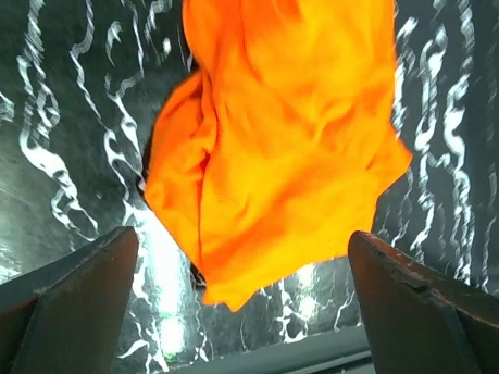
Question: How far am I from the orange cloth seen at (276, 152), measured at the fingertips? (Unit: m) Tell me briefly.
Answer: Estimated at 0.184 meters.

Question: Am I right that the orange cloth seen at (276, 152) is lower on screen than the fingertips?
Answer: No.

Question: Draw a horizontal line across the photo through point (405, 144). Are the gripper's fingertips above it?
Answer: No.

